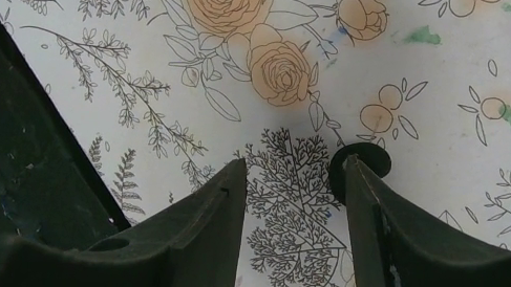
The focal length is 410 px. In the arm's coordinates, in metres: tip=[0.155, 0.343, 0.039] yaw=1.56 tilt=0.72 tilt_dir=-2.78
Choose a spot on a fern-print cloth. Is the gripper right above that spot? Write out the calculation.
Fern-print cloth: at (272, 12)
Spot straight below the gripper: (314, 150)
Error right in the image ≈ -0.018 m
Error up in the image ≈ 0.057 m
Image right, in the arm's axes = (cos(yaw), sin(yaw)) = (cos(1.56), sin(1.56)) = (0.011, 1.000)
Image up, in the arm's axes = (-sin(yaw), cos(yaw)) = (-1.000, 0.011)
Move = error right × image right + error up × image up = -0.018 × (0.011, 1.000) + 0.057 × (-1.000, 0.011) = (-0.057, -0.017) m
Target = tip + move = (0.155, 0.343) + (-0.057, -0.017) = (0.098, 0.326) m
Distance to move = √((-0.057)² + (-0.017)²) = 0.059 m
Lined up (within 0.02 m)? 0.059 ≥ 0.02, so no
